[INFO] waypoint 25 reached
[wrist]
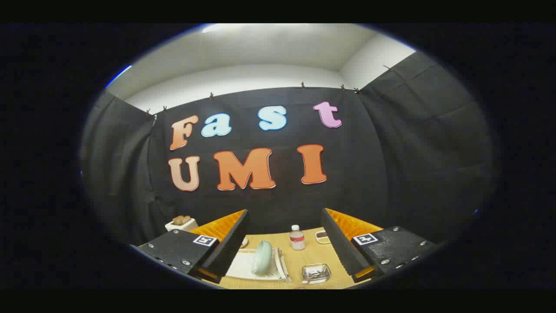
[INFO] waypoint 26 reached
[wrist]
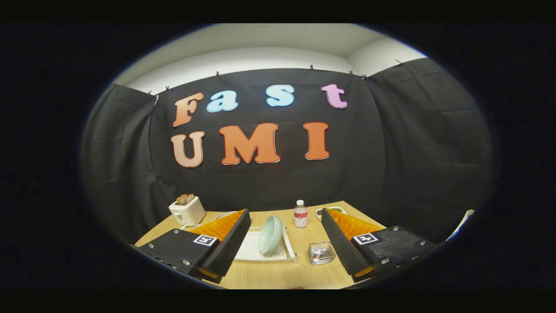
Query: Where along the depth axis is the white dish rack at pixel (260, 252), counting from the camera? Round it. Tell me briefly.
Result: Close to 42 centimeters.
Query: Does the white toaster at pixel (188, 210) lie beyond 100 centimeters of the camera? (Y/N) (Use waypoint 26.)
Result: N
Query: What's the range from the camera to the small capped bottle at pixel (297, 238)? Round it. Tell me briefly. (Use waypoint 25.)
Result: Close to 50 centimeters.
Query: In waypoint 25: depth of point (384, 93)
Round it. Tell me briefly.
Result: Close to 72 centimeters.
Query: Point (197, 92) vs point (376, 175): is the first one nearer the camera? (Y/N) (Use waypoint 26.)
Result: Y
